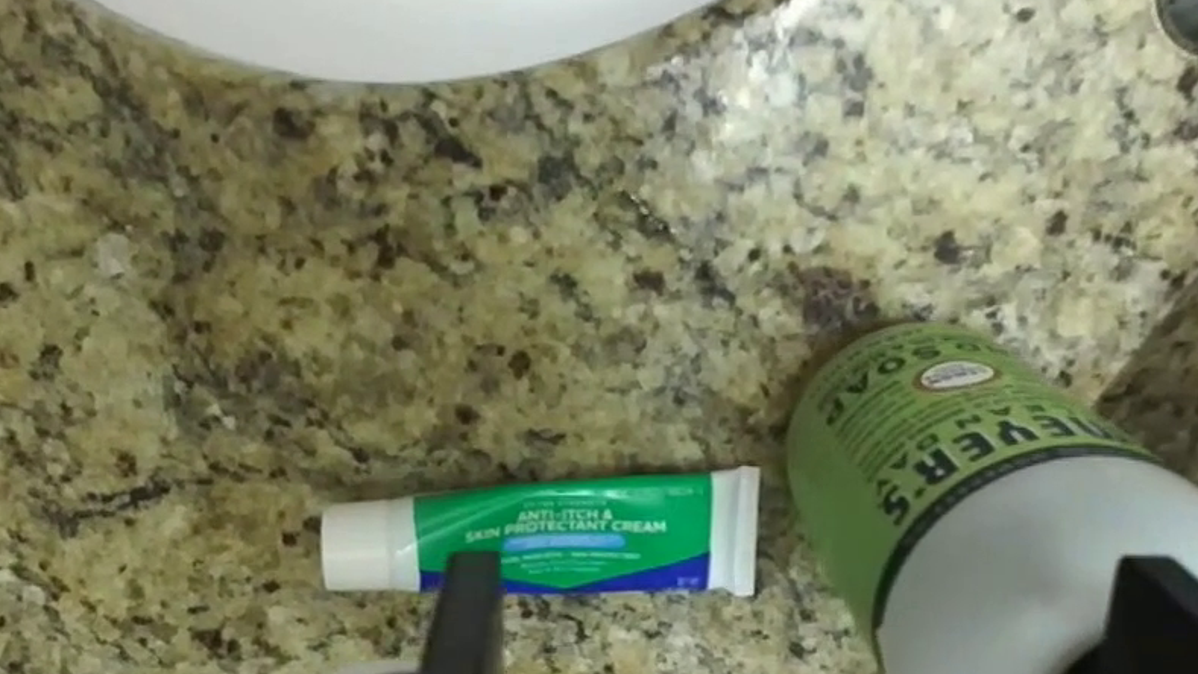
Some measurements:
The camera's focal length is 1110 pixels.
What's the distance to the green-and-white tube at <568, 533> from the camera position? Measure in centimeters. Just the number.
29.5
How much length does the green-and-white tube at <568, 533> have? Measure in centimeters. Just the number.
11.6
